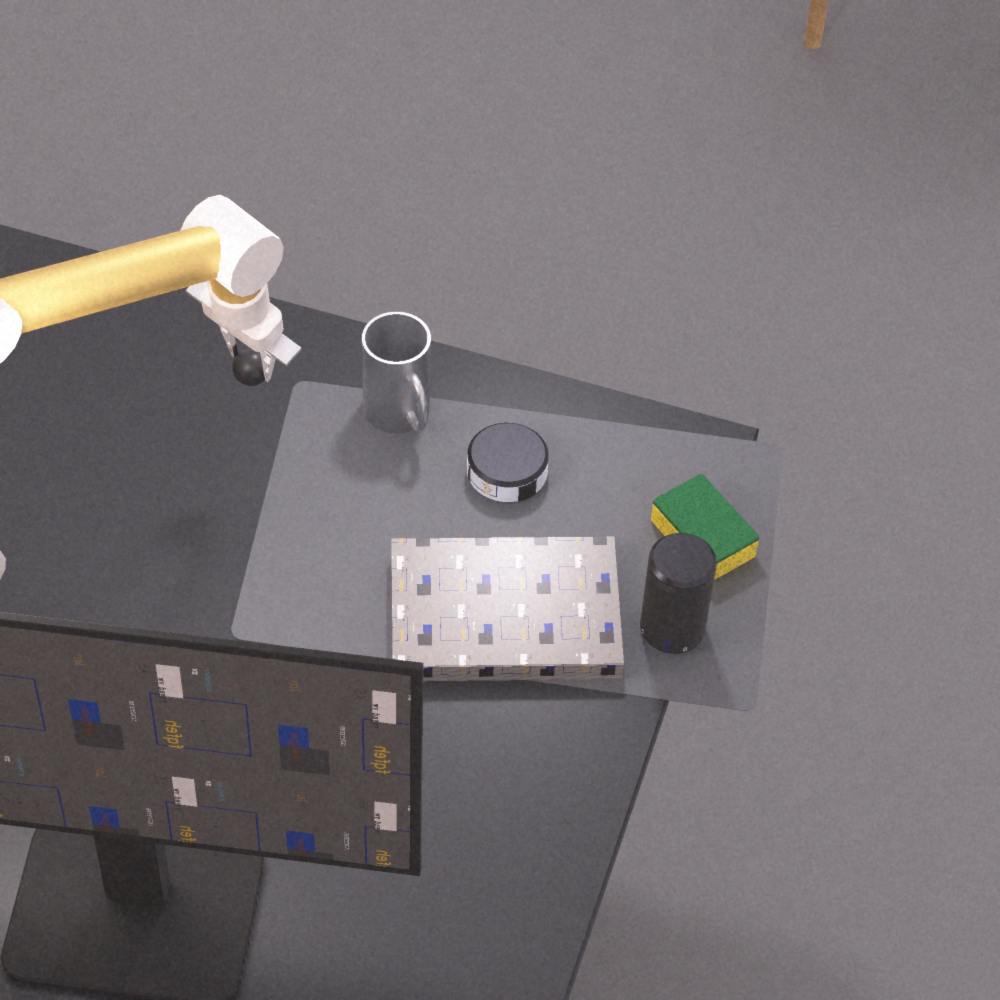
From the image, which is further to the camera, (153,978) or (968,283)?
(968,283)

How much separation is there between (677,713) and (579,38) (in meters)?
1.272

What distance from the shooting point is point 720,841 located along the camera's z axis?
10.386ft

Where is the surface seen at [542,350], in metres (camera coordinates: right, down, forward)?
(0.061, -0.216, 3.642)

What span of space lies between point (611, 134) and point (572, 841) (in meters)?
1.763

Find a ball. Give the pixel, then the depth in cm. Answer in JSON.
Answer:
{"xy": [248, 367], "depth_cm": 251.9}

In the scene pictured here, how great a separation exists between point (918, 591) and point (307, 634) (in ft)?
3.816

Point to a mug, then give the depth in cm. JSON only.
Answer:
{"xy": [396, 372], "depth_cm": 260.0}

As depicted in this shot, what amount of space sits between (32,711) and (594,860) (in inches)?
23.37

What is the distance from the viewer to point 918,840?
3.175 metres

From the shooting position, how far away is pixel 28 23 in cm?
401.9

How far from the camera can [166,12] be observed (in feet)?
13.269

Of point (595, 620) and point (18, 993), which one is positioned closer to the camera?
point (18, 993)

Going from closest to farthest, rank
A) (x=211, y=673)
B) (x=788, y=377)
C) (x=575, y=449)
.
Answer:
(x=211, y=673) → (x=575, y=449) → (x=788, y=377)

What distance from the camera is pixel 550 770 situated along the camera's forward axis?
2438mm

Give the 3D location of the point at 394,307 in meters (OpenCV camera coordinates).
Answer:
(-0.154, -0.281, 3.683)

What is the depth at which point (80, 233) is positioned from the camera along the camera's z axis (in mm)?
3751

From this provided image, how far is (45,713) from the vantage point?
6.756ft

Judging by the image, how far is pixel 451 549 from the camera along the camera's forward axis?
2.559 m
